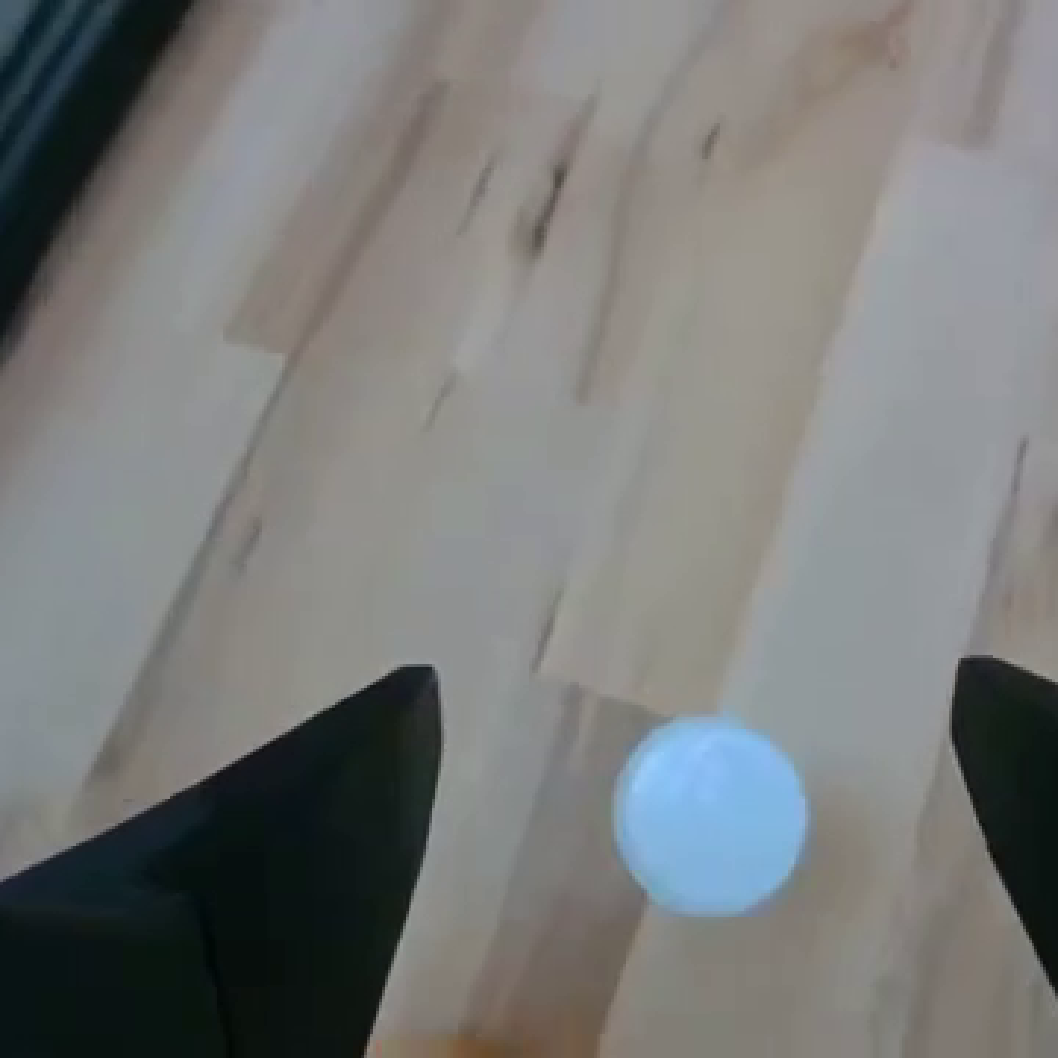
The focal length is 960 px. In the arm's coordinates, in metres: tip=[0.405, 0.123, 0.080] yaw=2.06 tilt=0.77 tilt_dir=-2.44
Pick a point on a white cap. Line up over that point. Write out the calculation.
White cap: at (706, 797)
Going straight down, the gripper lands at: (711, 741)
Offset right in the image ≈ -0.001 m
Offset up in the image ≈ -0.008 m
Image right, in the arm's axes = (cos(yaw), sin(yaw)) = (cos(2.06), sin(2.06)) = (-0.470, 0.883)
Image up, in the arm's axes = (-sin(yaw), cos(yaw)) = (-0.883, -0.470)
Move = offset right × image right + offset up × image up = -0.001 × (-0.470, 0.883) + (-0.008) × (-0.883, -0.470) = (0.008, 0.003) m
New position = tip + move = (0.405, 0.123) + (0.008, 0.003) = (0.413, 0.126) m
Distance to move = √(0.008² + 0.003²) = 0.009 m
Already lined up (within 0.02 m)? 0.009 < 0.02, so yes
